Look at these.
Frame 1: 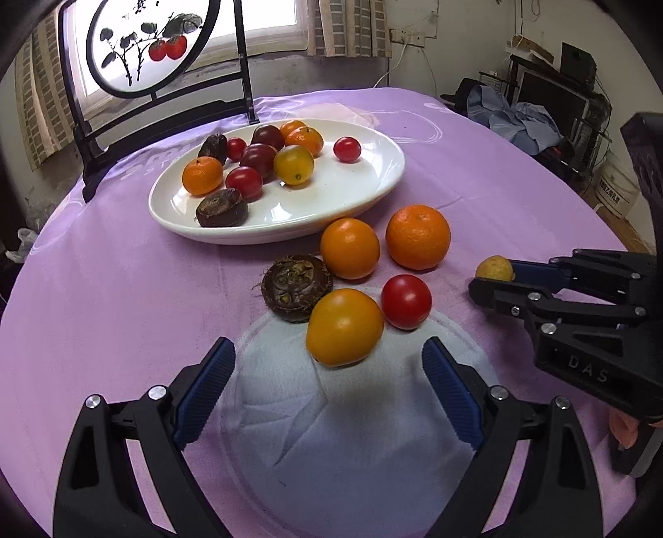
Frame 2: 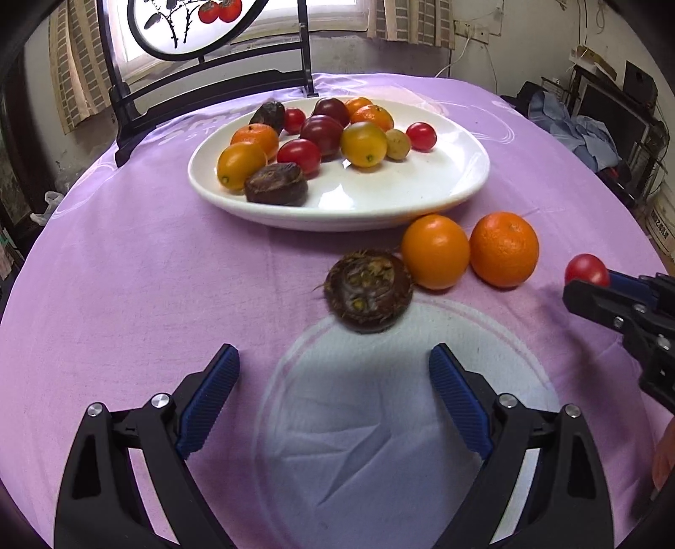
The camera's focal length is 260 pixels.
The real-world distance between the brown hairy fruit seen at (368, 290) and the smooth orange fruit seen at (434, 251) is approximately 3.7 cm.
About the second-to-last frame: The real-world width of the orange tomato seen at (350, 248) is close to 3.6 cm.
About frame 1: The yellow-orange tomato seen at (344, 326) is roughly 3.5 cm across.
